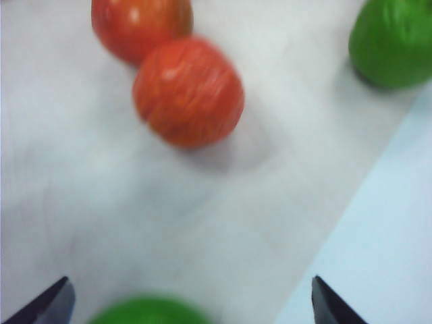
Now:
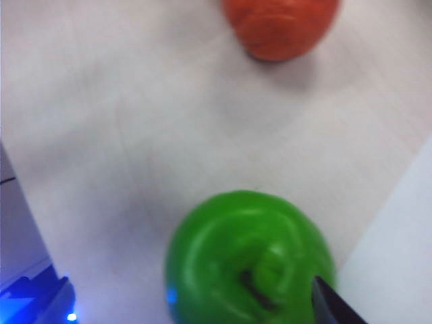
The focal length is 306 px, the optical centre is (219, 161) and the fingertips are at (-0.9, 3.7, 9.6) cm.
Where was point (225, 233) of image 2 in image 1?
out of view
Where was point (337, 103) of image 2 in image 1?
[253, 181]
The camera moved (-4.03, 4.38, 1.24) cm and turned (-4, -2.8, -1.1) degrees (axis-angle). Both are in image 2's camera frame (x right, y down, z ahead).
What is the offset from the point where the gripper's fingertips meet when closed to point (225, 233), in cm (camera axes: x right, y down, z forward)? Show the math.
In image 1: out of view, so can't triangulate
Depth: about 13.2 cm
Right of the camera = (x - centre x) * depth / focal length = (225 - 219) * 13.2 / 306 = 0.3 cm
Down from the camera = (y - centre y) * depth / focal length = (233 - 161) * 13.2 / 306 = 3.1 cm
Offset = (right, down, depth) - fingertips = (0.3, 3.1, 13.2) - (-0.9, 3.7, 9.6) = (1.2, -0.6, 3.6) cm
Between the fingers? no
